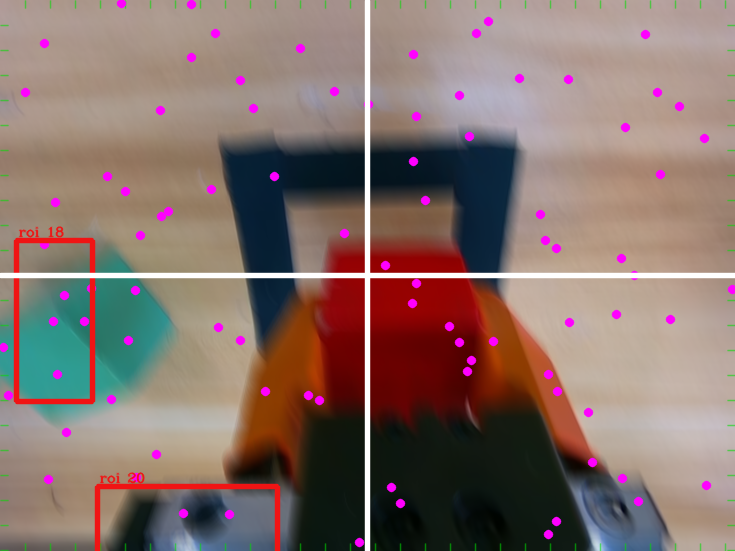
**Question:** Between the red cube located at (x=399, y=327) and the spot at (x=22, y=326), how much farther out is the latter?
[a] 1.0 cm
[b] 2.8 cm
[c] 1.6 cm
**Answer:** b

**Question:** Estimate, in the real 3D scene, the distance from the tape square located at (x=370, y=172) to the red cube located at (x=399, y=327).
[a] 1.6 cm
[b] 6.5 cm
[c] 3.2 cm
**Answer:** b

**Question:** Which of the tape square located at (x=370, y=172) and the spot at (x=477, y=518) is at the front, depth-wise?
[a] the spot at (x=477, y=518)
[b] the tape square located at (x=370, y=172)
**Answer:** a

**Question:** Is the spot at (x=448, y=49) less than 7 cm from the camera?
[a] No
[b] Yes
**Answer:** a

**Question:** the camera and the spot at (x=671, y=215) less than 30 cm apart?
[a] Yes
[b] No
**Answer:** a

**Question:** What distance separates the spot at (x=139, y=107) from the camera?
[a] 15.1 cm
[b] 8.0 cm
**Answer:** a

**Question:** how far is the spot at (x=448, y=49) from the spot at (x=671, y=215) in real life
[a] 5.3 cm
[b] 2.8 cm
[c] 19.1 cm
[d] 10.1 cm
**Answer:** d

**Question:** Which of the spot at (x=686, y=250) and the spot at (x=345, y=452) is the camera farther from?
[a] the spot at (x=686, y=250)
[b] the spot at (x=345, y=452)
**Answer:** a

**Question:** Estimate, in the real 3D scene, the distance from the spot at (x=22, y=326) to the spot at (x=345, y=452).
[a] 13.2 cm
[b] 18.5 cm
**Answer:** a

